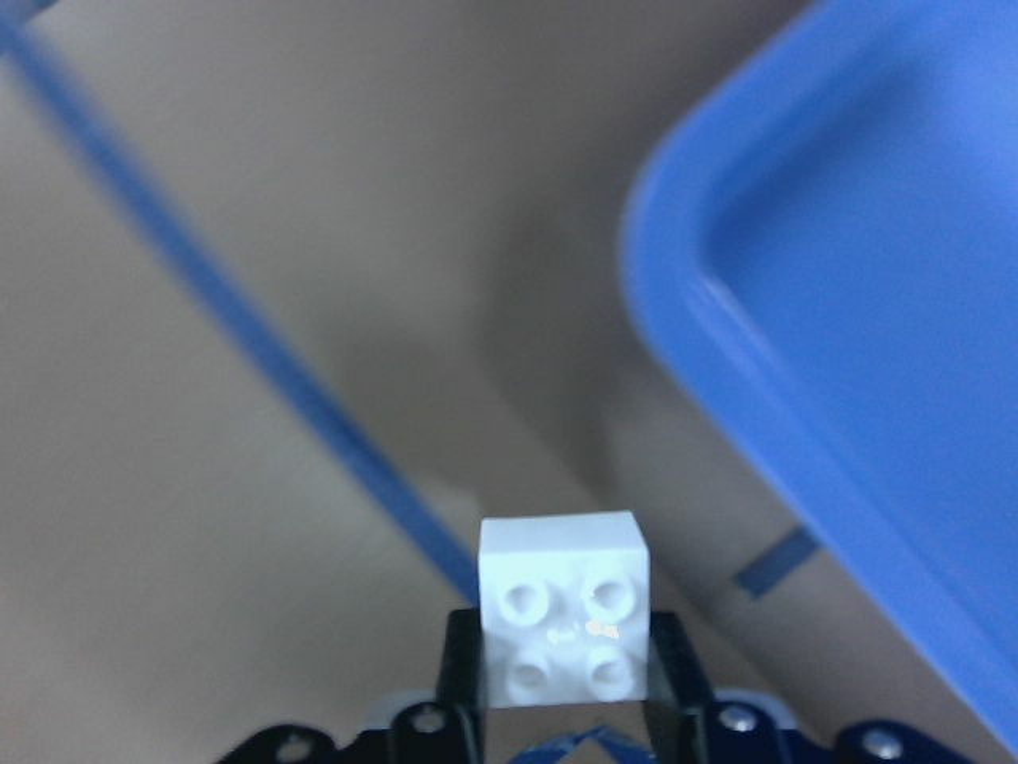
Width-wise, the block comes in at 3 cm.
